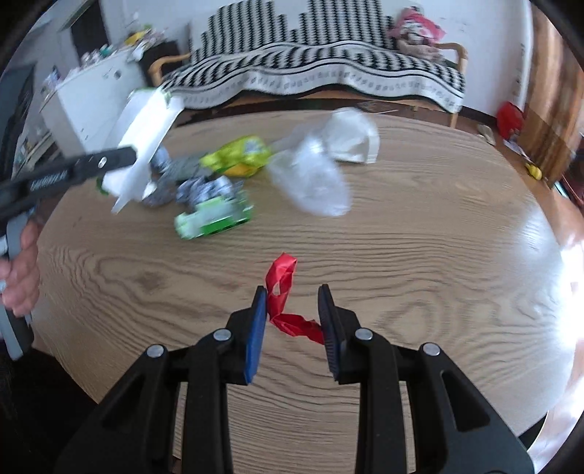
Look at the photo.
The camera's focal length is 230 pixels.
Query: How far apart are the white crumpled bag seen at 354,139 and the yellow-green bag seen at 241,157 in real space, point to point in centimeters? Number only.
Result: 13.6
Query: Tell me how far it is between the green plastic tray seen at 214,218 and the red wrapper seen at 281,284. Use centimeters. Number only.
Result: 13.2
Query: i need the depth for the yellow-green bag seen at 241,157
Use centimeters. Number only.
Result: 23.9
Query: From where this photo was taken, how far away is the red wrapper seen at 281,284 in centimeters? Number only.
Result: 12.2
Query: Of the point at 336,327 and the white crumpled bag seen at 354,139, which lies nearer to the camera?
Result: point at 336,327
